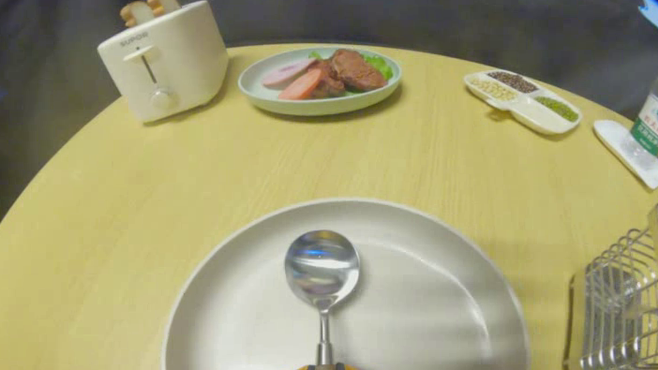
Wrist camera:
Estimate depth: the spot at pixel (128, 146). About 35 cm
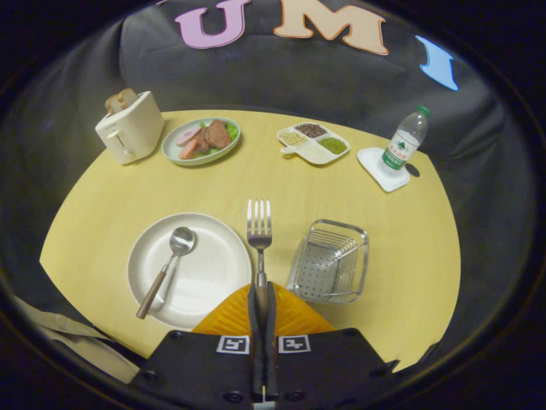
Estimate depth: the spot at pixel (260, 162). About 41 cm
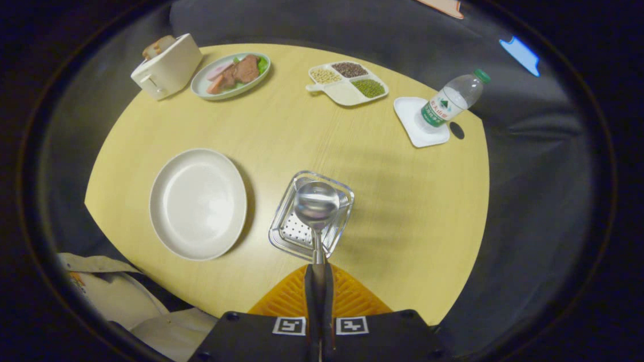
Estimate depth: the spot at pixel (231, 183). About 29 cm
